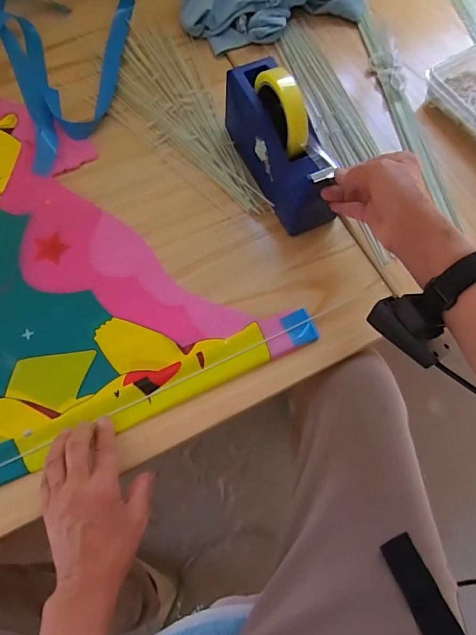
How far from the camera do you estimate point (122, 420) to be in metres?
0.457

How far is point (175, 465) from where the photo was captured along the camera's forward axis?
3.029ft

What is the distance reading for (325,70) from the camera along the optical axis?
0.641m

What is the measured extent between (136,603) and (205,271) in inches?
22.50

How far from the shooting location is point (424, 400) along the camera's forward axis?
983 mm

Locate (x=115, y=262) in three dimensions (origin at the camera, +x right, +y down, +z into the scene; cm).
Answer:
(-15.4, -6.9, 52.8)

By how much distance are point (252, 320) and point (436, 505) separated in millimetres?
763

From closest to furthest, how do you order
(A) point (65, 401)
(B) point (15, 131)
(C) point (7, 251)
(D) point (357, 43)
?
(A) point (65, 401) → (C) point (7, 251) → (B) point (15, 131) → (D) point (357, 43)

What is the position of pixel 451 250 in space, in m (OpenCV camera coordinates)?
(0.175, -0.055, 0.343)

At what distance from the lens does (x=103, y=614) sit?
34.1 centimetres

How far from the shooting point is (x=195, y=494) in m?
0.908

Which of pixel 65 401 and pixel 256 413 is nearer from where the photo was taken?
pixel 65 401

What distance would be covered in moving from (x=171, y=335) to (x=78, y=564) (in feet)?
0.791

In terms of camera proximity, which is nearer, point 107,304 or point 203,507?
point 107,304

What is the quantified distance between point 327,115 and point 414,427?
745mm

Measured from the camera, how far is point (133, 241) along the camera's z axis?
53.7 centimetres

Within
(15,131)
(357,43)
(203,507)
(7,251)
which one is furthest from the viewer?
(203,507)

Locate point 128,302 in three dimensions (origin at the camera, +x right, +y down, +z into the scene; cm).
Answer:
(-13.3, -1.8, 51.0)

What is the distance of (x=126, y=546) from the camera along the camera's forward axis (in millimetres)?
373

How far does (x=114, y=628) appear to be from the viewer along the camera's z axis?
0.649 m

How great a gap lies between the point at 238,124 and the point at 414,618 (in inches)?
22.53

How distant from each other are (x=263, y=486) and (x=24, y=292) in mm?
669

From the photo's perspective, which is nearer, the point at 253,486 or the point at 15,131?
the point at 15,131
